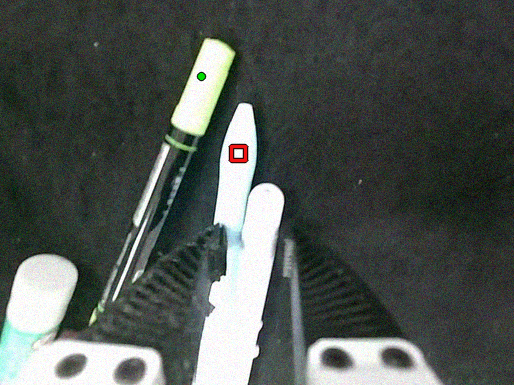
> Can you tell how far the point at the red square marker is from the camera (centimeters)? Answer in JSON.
{"estimate_cm": 11.3}
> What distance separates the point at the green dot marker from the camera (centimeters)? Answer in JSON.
{"estimate_cm": 10.3}
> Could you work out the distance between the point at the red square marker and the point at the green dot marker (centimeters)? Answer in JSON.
{"estimate_cm": 2.5}
